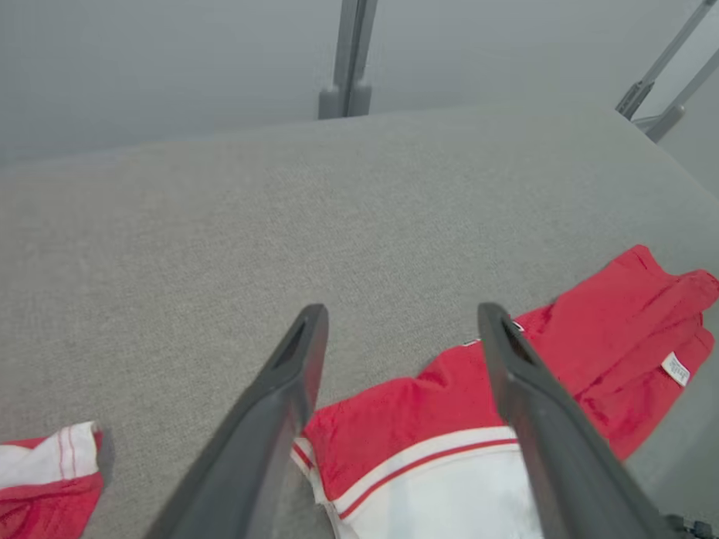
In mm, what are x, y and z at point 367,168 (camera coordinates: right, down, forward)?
(10, -106, 406)

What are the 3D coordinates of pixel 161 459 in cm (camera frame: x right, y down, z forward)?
(-11.7, 11.3, 23.3)

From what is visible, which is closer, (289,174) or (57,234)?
(57,234)

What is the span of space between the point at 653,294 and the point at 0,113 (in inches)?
32.32

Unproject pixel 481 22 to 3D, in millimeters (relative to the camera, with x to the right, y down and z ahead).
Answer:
(237, -484, 721)

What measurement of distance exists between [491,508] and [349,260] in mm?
214

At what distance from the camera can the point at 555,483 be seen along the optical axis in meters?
0.055

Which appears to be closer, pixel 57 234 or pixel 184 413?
pixel 184 413

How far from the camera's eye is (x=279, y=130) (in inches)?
17.24

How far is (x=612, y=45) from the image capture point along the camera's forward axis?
34.89 inches

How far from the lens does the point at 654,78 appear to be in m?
1.028

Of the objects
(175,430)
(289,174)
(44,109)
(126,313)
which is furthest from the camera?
(44,109)

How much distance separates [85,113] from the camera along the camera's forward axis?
586 millimetres

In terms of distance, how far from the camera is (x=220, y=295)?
29.7 cm

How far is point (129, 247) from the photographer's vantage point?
1.033ft

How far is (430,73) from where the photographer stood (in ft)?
2.560

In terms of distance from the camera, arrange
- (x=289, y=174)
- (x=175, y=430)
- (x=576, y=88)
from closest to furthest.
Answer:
(x=175, y=430) < (x=289, y=174) < (x=576, y=88)

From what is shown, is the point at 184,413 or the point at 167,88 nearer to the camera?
the point at 184,413

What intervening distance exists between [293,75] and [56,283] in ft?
1.684

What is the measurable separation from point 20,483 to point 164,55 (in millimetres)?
556

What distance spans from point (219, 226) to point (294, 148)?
131 millimetres

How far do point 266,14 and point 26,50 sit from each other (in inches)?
11.71

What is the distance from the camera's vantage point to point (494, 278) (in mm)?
343
